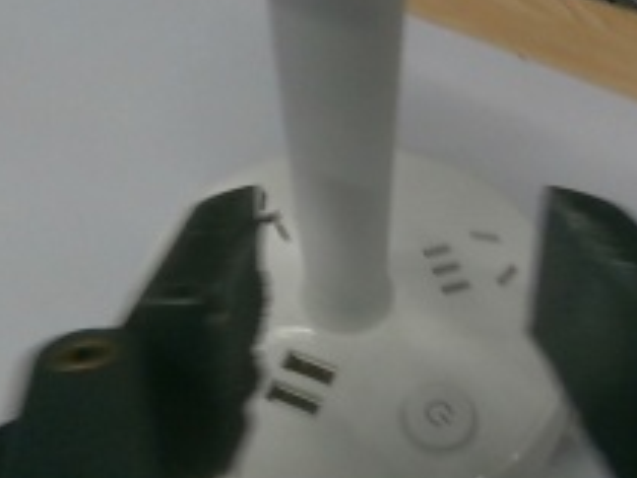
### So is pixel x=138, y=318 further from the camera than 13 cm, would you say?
no

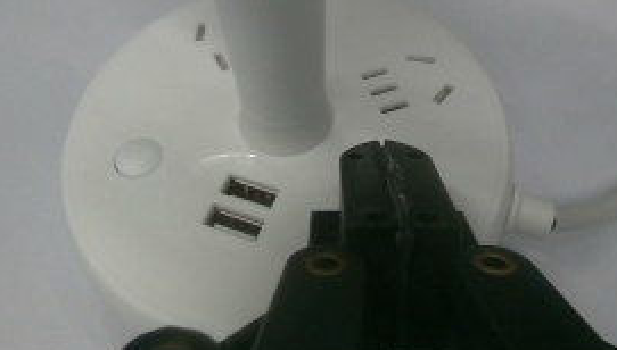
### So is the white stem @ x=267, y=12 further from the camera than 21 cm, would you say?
no

